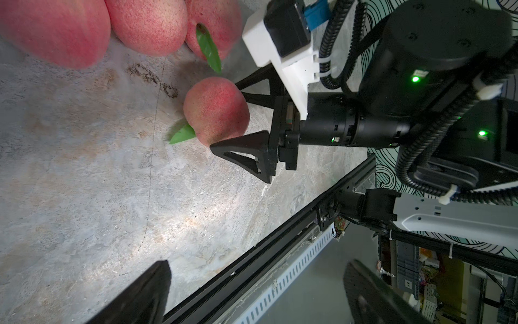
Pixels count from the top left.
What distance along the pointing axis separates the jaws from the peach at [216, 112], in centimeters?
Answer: 14.9
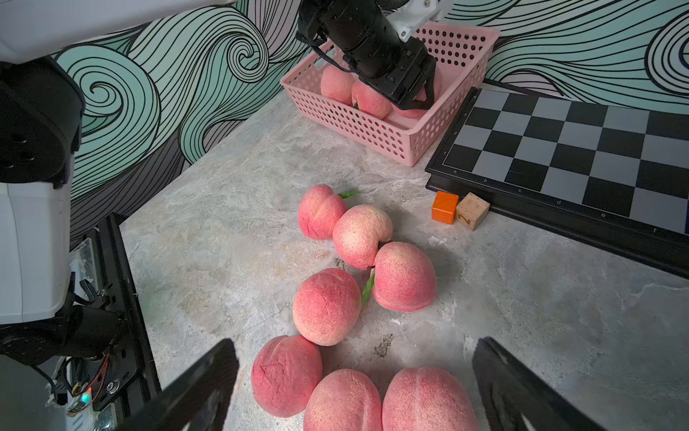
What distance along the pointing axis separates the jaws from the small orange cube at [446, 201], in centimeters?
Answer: 23.7
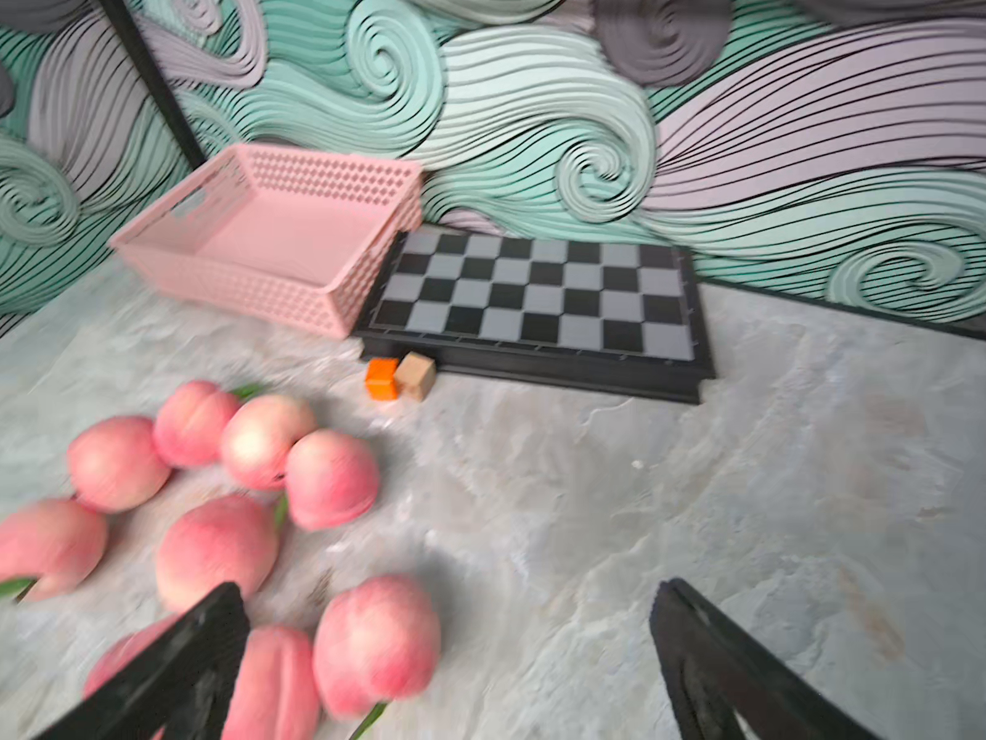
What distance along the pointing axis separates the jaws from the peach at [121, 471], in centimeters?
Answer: 21.5
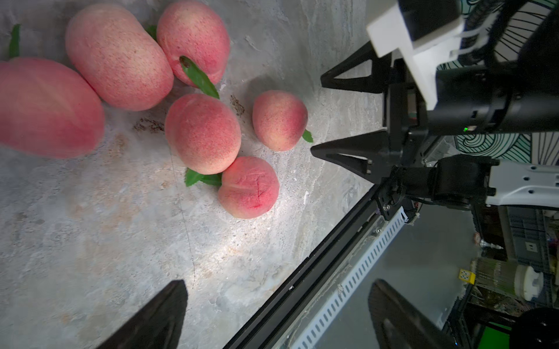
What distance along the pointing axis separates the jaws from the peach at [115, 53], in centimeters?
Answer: 12.6
